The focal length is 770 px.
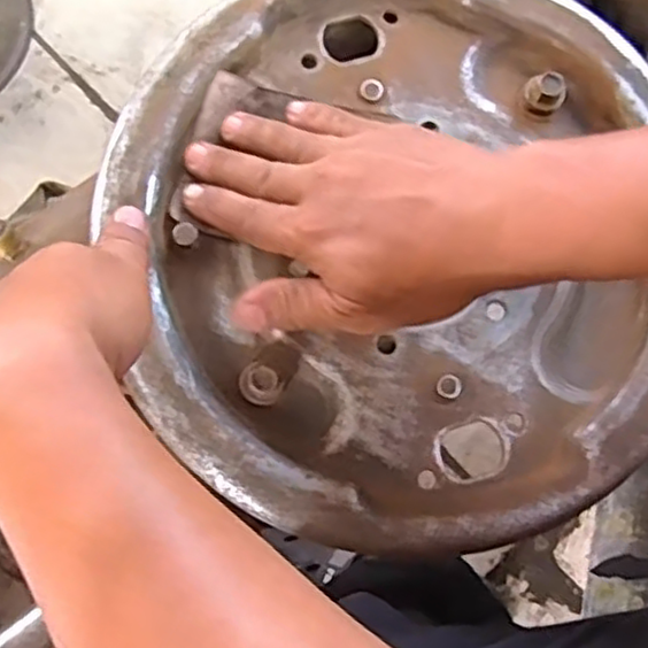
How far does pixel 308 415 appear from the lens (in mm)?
368

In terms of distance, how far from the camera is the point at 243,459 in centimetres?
34.7

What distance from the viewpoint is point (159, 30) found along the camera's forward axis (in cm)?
80.8

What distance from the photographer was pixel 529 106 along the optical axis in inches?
16.01

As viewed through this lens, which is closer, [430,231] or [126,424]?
[126,424]

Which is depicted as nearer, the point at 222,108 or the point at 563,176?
the point at 563,176

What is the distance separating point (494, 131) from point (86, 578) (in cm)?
30.2

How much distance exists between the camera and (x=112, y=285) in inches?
10.97

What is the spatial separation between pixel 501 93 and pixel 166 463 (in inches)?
11.04

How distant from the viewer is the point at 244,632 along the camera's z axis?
0.199 meters

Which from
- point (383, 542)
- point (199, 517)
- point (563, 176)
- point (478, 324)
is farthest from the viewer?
point (478, 324)

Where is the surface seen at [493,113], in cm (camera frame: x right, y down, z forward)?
(8.8, -10.9, 40.7)

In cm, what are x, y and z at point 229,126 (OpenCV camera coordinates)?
(-4.8, -9.8, 38.8)

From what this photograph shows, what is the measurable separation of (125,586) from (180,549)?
0.058 ft

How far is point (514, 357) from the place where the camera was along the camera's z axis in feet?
1.245

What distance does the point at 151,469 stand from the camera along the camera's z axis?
0.739 feet

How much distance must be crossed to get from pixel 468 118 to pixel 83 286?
0.230 m

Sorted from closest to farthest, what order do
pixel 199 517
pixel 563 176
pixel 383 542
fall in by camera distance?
1. pixel 199 517
2. pixel 563 176
3. pixel 383 542

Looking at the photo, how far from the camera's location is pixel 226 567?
213 mm

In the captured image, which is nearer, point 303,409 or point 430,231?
point 430,231

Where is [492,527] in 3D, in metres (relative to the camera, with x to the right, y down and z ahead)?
(0.076, 0.093, 0.350)

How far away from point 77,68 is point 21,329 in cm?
65.8

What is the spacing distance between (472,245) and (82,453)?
167mm
